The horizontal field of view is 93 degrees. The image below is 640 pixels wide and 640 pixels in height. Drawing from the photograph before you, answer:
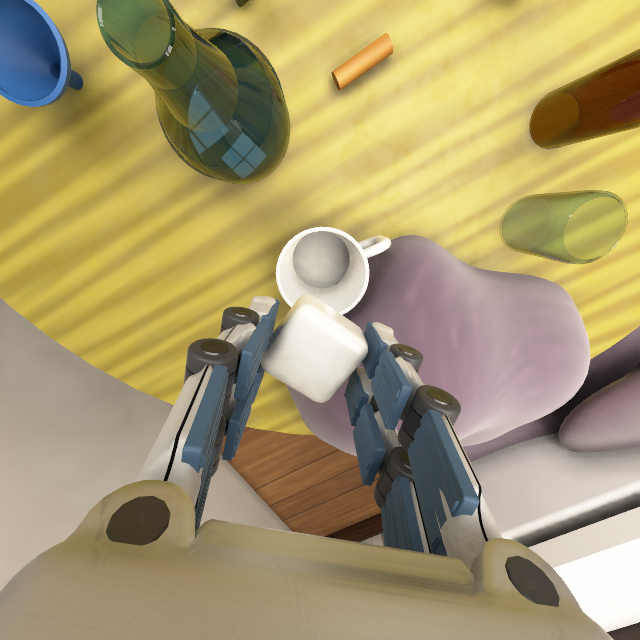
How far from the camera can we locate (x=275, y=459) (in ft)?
4.779

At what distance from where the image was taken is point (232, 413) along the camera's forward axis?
11.0cm

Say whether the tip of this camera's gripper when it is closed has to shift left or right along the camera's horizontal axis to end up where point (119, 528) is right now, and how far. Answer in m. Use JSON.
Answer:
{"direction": "left", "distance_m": 0.024}

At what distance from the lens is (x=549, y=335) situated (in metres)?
0.318

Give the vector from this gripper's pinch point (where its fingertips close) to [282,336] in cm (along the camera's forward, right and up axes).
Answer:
(-1.2, -1.4, 1.6)

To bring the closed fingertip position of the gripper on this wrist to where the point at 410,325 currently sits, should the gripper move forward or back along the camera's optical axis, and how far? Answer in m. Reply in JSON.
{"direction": "forward", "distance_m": 0.137}

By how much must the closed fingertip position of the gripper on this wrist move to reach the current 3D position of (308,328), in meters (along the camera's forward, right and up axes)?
(-0.015, -0.002, 0.020)

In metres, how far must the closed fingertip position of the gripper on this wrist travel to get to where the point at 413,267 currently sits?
0.211

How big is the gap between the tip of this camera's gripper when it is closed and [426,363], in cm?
15.2

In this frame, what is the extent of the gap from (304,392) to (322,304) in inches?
1.69

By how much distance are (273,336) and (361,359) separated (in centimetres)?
4.3

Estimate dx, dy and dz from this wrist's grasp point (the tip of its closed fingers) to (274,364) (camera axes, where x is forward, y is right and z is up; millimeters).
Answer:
(-10, -18, 3)

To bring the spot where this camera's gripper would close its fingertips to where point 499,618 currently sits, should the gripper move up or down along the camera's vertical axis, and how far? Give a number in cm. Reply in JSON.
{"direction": "down", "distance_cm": 1.8}

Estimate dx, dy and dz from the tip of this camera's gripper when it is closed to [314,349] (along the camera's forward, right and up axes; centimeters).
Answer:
(-1.2, 0.1, 1.0)

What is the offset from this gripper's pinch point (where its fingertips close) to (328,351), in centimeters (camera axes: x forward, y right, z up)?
(-1.1, 0.7, 0.9)

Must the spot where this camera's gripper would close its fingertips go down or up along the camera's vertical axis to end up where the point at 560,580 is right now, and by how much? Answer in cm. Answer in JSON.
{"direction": "down", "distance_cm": 2.0}

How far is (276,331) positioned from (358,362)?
1.66 inches

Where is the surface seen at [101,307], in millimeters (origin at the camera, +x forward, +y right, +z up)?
(398, -288, 16)

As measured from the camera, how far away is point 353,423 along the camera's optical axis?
0.491 feet

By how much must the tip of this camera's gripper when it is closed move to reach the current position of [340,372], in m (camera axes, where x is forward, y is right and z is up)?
(-0.008, 0.013, -0.001)
